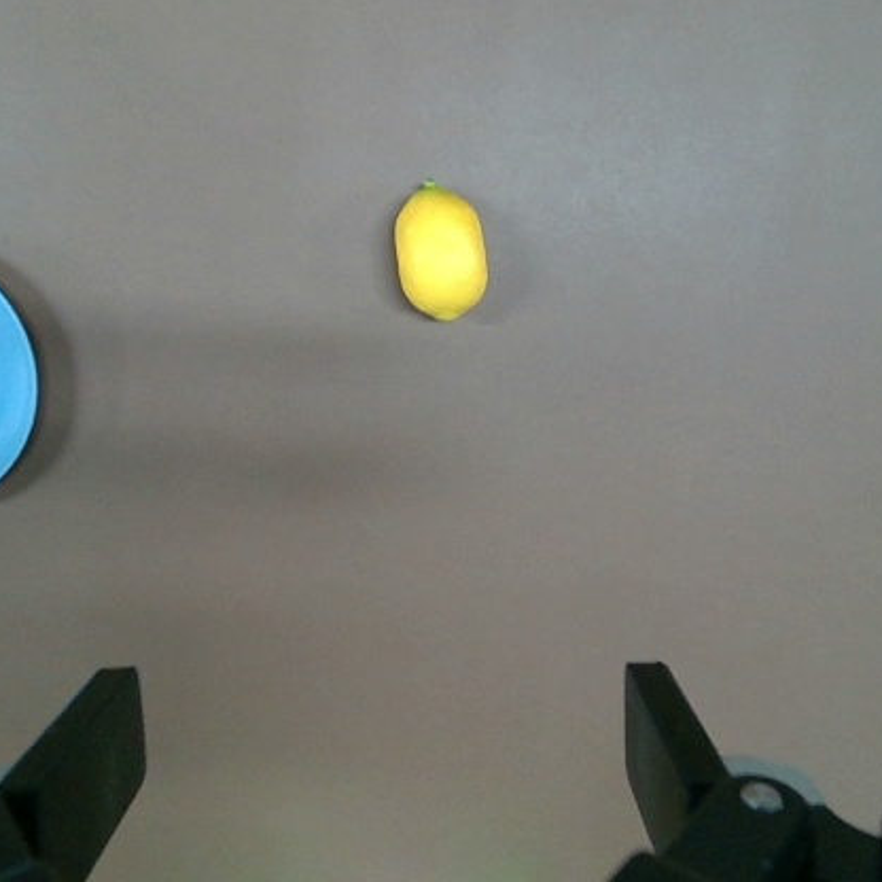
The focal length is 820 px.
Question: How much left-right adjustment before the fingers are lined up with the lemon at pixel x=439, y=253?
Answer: 0.6 in to the right

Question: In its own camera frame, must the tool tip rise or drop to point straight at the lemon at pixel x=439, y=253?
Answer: up

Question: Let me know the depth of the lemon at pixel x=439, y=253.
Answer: about 20.8 in

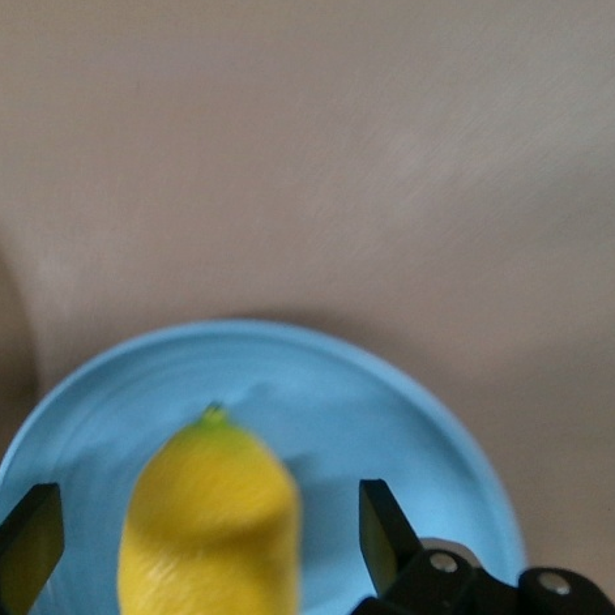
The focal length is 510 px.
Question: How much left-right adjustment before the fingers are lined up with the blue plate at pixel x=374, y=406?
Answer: 2.3 in to the right

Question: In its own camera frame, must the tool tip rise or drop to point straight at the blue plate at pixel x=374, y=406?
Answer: up

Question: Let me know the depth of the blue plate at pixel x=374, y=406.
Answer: about 7.2 in

